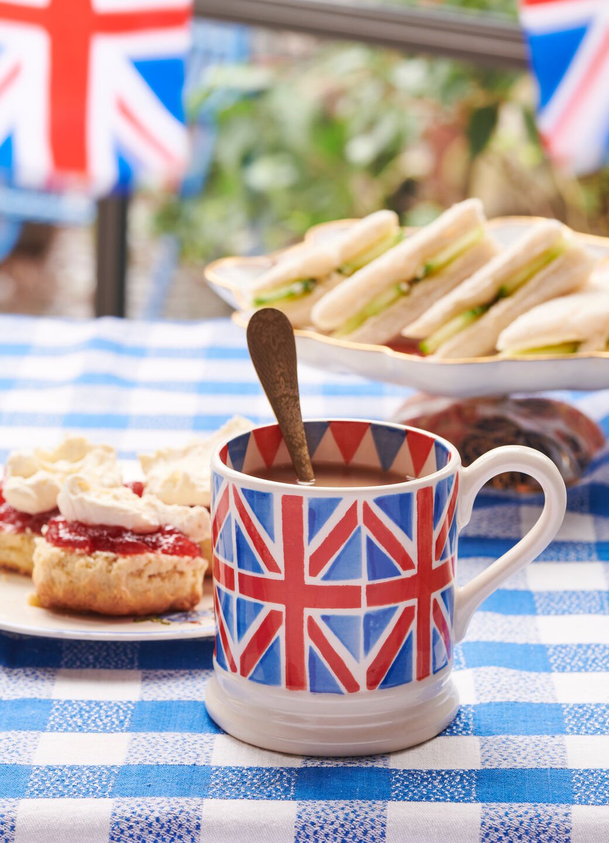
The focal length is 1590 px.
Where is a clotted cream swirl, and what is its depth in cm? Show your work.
Pixel: (128, 510)
Edges: (57, 496), (209, 525)
Size in the image = sqrt((209 - 57)^2 + (525 - 496)^2) = 155 px
True size: about 5.7 cm
Distance = focal length * true size / size in the image = 1590 * 5.7 / 155 = 58.5 cm
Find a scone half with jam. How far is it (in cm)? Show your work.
Pixel: (120, 553)
Edges: (36, 549), (206, 559)
Size in the image = sqrt((206 - 36)^2 + (559 - 549)^2) = 170 px
True size: about 6.3 cm
Distance = focal length * true size / size in the image = 1590 * 6.3 / 170 = 58.9 cm
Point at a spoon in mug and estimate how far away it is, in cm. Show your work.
Pixel: (281, 382)
Edges: (262, 309), (306, 485)
Size in the image = sqrt((306 - 262)^2 + (485 - 309)^2) = 181 px
True size: about 6.3 cm
Distance = focal length * true size / size in the image = 1590 * 6.3 / 181 = 55.3 cm
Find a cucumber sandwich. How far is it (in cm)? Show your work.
Pixel: (503, 293)
Edges: (421, 350), (576, 242)
Size in the image = sqrt((576 - 421)^2 + (350 - 242)^2) = 189 px
True size: about 9.2 cm
Distance = focal length * true size / size in the image = 1590 * 9.2 / 189 = 77.4 cm
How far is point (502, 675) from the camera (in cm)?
58.1
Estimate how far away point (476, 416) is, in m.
0.775
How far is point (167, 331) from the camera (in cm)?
102.7
